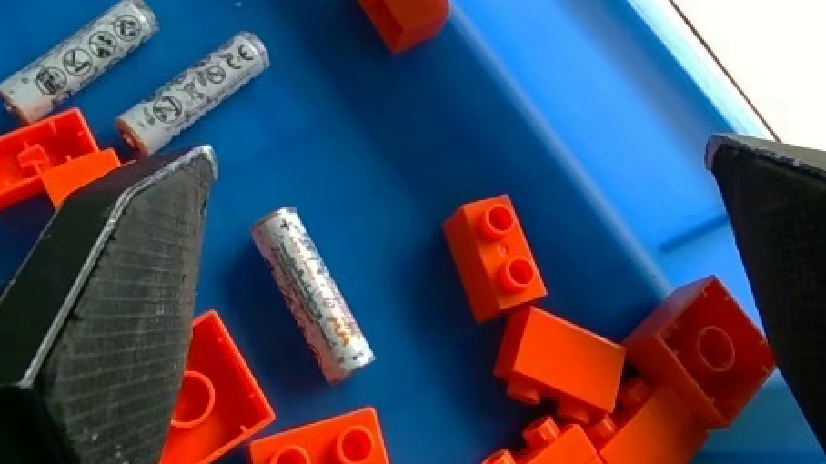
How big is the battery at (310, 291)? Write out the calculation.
Actual size ≈ 4.4 cm
Opposite edges: (269, 214), (352, 371)
Apparent size = √((352 − 269)² + (371 − 214)²) = 178 px
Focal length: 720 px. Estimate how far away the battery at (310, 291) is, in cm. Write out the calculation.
Depth = focal length × actual size / apparent size = 720 × 4.4 / 178 = 17.8 cm
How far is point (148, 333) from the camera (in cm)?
7.5
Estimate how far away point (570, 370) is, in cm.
18.5
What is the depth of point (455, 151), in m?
0.23
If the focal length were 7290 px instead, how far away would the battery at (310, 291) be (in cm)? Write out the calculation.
Depth = focal length × actual size / apparent size = 7290 × 4.4 / 178 = 180.2 cm
